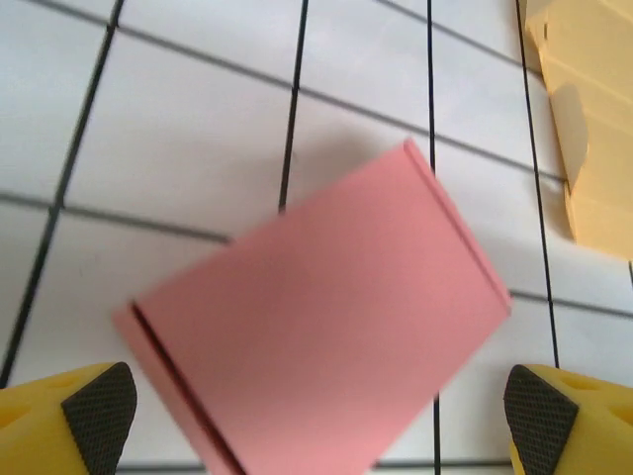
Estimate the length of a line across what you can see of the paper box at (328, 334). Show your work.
Physical size ≈ 10.1 cm
Edges: (261, 225), (393, 441)
Size in pixels = √((393 - 261)² + (441 - 225)²) = 253 px
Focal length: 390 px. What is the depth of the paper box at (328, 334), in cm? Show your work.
Distance from the camera = focal length · physical size / size in pixels = 390 · 10.1 / 253 = 15.6 cm
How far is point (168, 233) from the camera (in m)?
0.182
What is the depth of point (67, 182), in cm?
17.1
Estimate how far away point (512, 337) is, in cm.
24.8
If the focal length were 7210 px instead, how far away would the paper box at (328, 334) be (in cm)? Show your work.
Distance from the camera = focal length · physical size / size in pixels = 7210 · 10.1 / 253 = 287.8 cm
